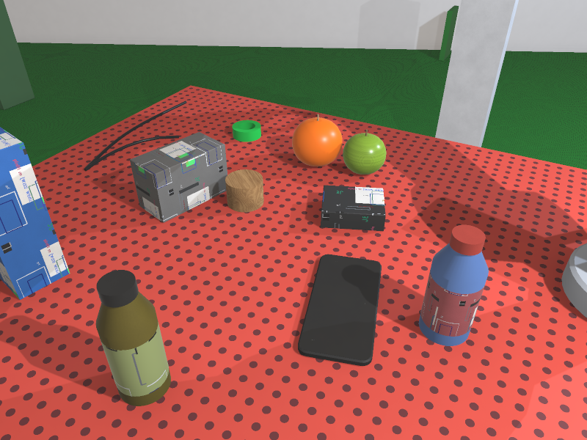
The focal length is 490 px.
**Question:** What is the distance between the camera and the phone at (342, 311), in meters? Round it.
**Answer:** 0.53 m

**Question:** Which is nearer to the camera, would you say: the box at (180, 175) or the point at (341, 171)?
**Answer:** the box at (180, 175)

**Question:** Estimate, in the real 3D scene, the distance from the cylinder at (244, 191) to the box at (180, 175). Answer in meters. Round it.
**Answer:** 0.09 m

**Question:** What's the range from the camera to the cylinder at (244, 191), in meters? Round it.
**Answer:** 0.68 m

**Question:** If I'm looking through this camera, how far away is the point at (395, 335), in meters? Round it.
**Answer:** 0.51 m

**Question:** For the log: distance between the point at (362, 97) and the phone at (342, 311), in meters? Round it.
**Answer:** 2.44 m

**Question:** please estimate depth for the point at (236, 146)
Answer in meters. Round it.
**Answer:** 0.86 m

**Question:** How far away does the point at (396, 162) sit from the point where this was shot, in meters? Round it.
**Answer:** 0.82 m

